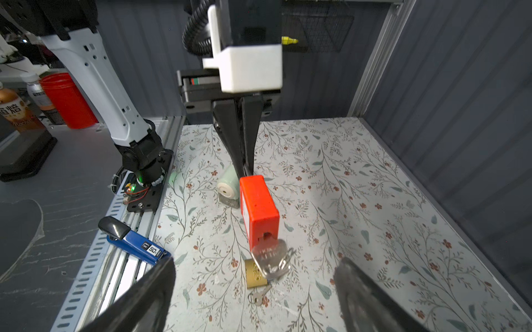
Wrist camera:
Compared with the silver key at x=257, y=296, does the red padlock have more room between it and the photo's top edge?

no

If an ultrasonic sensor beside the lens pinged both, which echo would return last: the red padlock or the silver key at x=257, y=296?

the silver key

